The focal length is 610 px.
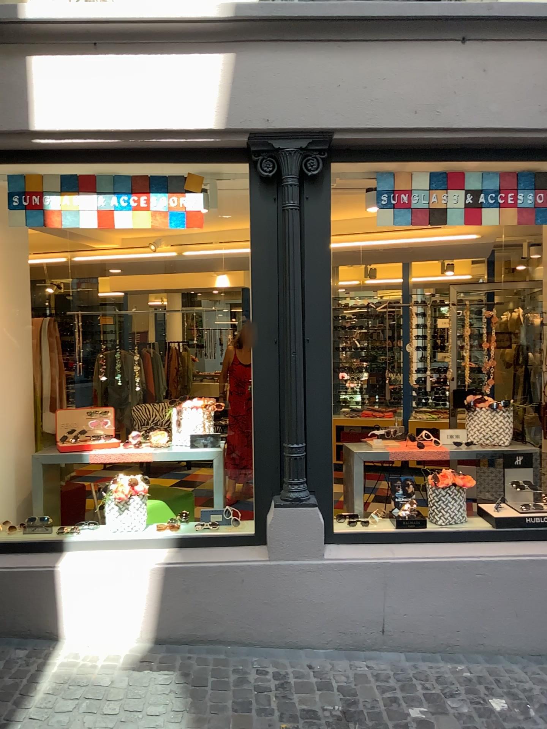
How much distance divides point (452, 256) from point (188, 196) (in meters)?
2.50

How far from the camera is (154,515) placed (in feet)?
11.8

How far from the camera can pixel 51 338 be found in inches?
167

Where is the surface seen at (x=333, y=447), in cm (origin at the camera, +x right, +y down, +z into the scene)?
(37, 53, 381)

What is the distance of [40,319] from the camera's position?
13.8 feet

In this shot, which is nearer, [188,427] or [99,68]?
[99,68]

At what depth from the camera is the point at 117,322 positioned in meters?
4.01

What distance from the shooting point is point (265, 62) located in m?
3.15

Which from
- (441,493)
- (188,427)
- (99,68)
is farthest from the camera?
(188,427)

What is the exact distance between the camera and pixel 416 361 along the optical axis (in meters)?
4.04

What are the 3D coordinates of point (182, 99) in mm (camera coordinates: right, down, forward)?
(-479, -1365, 3156)

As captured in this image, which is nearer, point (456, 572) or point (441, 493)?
point (456, 572)

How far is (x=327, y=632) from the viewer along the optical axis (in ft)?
11.0

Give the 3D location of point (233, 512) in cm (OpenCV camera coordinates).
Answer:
(-25, 91, 369)

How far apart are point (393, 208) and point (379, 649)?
96.2 inches

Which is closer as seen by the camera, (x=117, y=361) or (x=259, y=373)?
(x=259, y=373)

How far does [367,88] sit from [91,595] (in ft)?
10.1

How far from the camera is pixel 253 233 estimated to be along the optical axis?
340 cm

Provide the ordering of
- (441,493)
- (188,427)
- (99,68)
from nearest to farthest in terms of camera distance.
(99,68) → (441,493) → (188,427)

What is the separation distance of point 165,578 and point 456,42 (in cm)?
324

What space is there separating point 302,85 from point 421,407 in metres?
2.21

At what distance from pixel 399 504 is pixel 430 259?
7.20 feet

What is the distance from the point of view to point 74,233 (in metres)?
3.38
